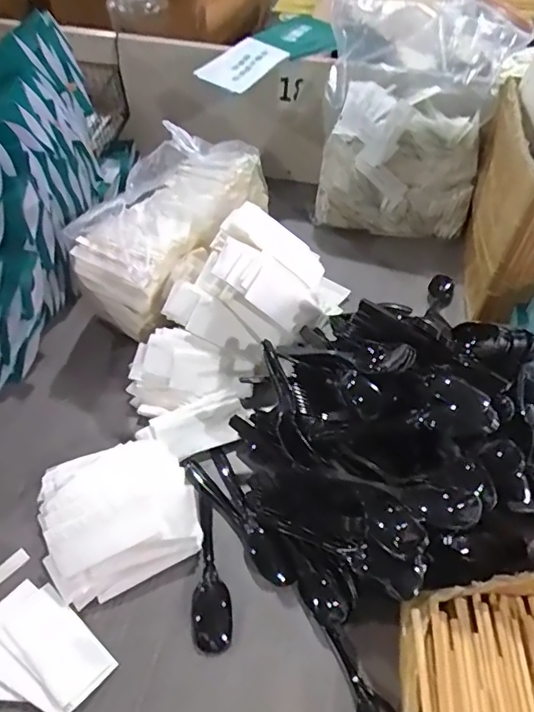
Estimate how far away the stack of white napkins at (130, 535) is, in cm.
49.2
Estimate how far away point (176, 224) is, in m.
0.616
